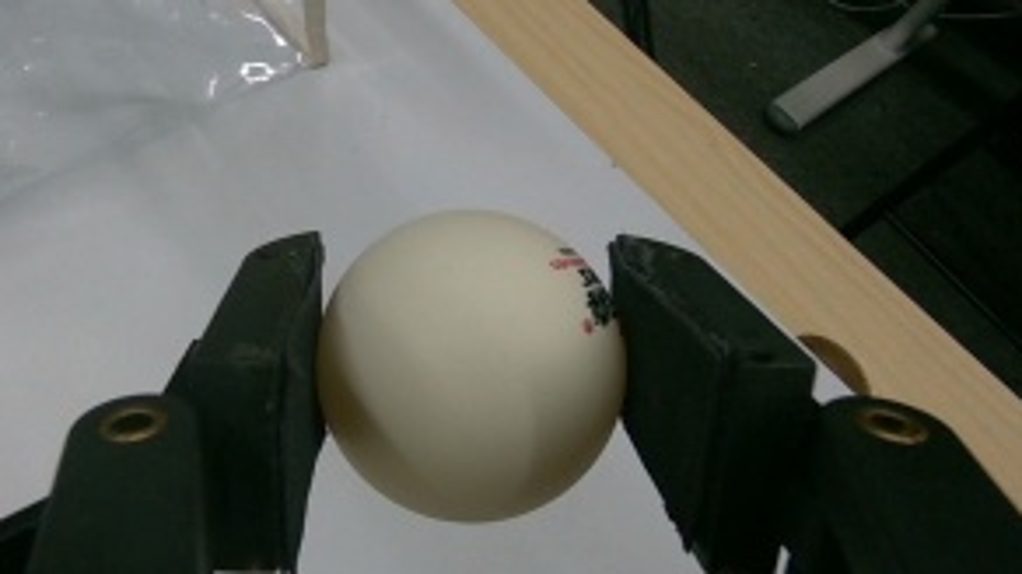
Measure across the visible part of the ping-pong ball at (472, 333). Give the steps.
Real size ≈ 3.8 cm
Opposite edges: (472, 211), (472, 519)
Size in pixels = 519 - 211 = 308 px
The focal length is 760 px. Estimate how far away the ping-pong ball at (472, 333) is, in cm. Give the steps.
Distance from the camera = focal length · real size / size in pixels = 760 · 3.8 / 308 = 9.4 cm
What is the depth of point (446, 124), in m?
0.381
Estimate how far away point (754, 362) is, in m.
0.073
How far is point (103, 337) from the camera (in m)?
0.300
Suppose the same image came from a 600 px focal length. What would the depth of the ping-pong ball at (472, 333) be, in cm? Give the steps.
Distance from the camera = focal length · real size / size in pixels = 600 · 3.8 / 308 = 7.4 cm
